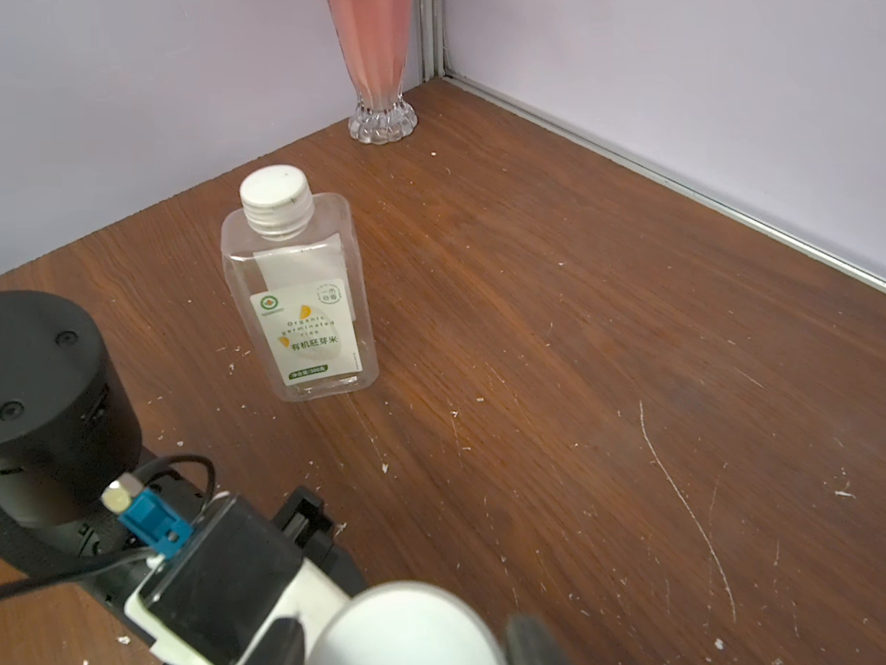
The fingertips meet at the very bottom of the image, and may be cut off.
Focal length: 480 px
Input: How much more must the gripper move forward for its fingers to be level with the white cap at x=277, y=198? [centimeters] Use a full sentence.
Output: Along the tool axis, the white cap at x=277, y=198 sits beyond the tool tip by 22.3 cm.
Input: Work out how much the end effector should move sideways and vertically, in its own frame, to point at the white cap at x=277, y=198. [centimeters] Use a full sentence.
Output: To center the white cap at x=277, y=198 on the tool axis, the gripper moves 6.3 cm to the left and 4.6 cm up.
